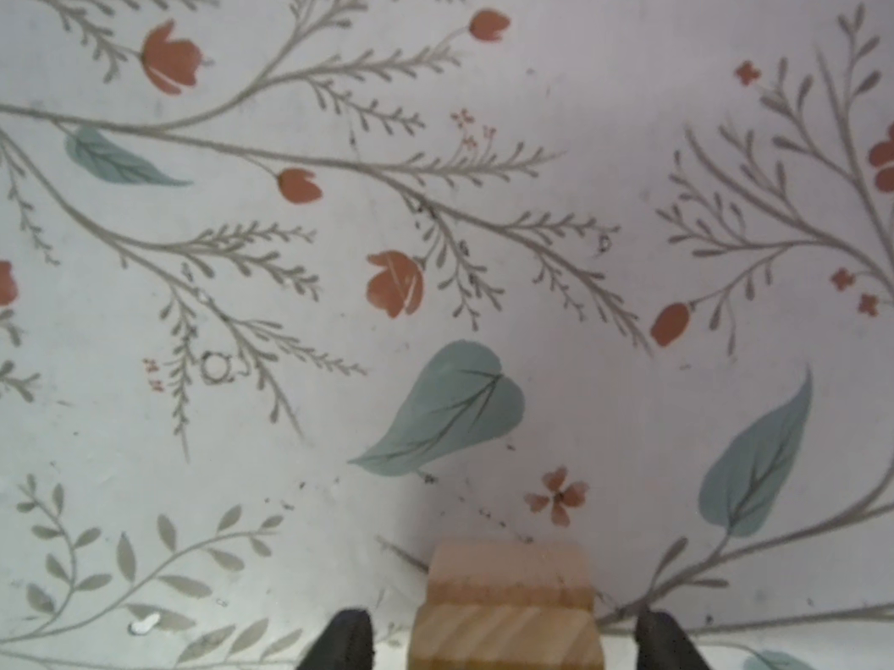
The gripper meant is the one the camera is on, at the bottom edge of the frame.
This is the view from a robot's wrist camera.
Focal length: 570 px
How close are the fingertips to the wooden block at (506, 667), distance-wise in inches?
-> 0.5 inches.
